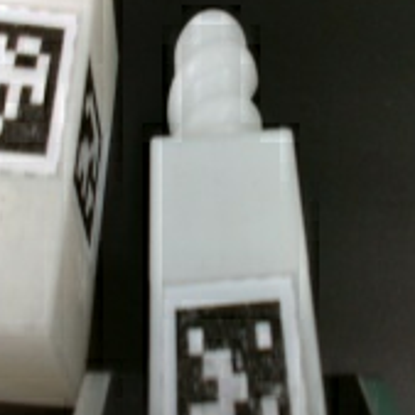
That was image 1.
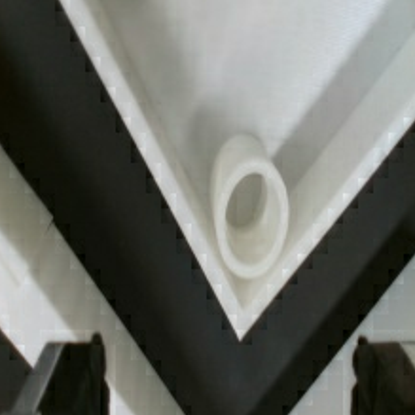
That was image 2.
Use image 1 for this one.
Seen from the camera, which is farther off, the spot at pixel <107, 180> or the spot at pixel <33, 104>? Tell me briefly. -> the spot at pixel <107, 180>
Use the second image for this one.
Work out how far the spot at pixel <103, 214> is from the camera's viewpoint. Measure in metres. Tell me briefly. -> Estimated at 0.149 m.
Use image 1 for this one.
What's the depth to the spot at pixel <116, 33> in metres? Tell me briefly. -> Roughly 0.128 m.
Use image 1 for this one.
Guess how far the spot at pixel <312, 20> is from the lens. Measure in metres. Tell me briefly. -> That's 0.136 m.
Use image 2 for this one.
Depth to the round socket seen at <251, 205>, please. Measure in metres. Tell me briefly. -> Around 0.158 m.
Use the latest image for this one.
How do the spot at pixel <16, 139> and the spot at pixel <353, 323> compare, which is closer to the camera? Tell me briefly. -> I'd say the spot at pixel <16, 139>.
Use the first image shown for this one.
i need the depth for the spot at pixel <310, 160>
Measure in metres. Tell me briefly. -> Close to 0.119 m.
